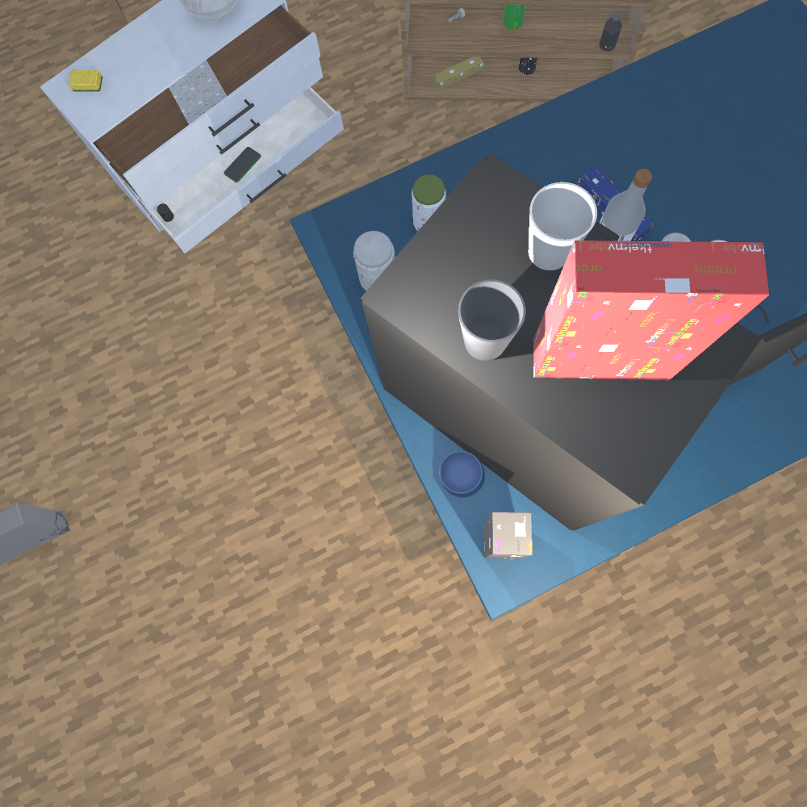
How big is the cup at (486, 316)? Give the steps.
Physical span ≈ 10.1 cm
Edges: (465, 346), (510, 285)
Apparent span = √((510 − 465)² + (346 − 285)²) = 76 px
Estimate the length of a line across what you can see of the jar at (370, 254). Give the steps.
Physical span ≈ 9.4 cm
Edges: (357, 270), (387, 235)
Apparent span = √((387 − 357)² + (270 − 235)²) = 46 px
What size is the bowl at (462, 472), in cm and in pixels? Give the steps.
Physical span ≈ 8.9 cm
Edges: (439, 472), (482, 472)
Apparent span = 482 − 439 = 43 px
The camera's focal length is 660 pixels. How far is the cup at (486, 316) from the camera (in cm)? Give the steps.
Depth = focal length × physical span / apparent span = 660 × 10.1 / 76 = 87.7 cm
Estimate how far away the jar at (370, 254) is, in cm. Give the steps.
Depth = focal length × physical span / apparent span = 660 × 9.4 / 46 = 134.9 cm
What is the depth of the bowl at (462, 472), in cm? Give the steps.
Depth = focal length × physical span / apparent span = 660 × 8.9 / 43 = 136.6 cm
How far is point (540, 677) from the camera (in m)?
2.029
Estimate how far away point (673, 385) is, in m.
0.944
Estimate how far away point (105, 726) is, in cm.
204.7
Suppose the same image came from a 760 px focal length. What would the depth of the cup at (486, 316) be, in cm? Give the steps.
Depth = focal length × physical span / apparent span = 760 × 10.1 / 76 = 101.0 cm
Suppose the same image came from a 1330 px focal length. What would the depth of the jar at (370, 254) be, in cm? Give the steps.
Depth = focal length × physical span / apparent span = 1330 × 9.4 / 46 = 271.8 cm
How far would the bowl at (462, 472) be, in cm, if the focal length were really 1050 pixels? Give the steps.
Depth = focal length × physical span / apparent span = 1050 × 8.9 / 43 = 217.3 cm
